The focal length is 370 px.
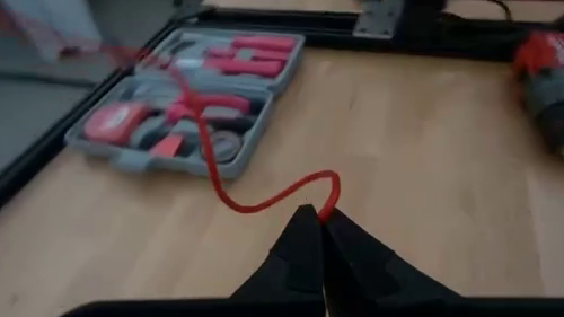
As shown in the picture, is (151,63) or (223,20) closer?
(151,63)

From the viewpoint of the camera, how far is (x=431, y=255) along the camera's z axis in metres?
0.276

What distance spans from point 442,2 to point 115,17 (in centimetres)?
276.9

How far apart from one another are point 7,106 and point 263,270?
246.5 cm

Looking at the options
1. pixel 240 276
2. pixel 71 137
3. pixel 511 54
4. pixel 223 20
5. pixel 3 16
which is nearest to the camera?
pixel 240 276

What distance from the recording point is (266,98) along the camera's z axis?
407 mm

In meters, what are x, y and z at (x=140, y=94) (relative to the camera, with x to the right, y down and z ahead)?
(-0.170, -0.077, 0.444)

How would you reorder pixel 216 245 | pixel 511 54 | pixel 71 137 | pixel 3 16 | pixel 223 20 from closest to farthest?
pixel 216 245, pixel 71 137, pixel 511 54, pixel 223 20, pixel 3 16

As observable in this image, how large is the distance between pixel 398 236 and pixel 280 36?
32.6 cm

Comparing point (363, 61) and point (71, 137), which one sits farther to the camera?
point (363, 61)

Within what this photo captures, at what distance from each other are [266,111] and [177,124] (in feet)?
0.321

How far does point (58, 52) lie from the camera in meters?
2.310

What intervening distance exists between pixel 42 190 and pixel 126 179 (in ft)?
0.290

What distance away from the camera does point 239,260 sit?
0.293 m

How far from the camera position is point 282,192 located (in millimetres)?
335

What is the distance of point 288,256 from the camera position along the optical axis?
73mm

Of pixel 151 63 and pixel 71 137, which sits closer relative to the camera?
pixel 71 137

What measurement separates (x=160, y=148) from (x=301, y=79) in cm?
19.5

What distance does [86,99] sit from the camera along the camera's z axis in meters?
0.450

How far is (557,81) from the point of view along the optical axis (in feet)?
1.084

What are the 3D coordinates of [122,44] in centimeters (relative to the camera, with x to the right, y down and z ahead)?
(-102.2, -73.0, 236.2)

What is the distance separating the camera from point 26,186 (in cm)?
38.2

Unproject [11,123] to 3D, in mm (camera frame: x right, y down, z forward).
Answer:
(-1385, -179, 1891)
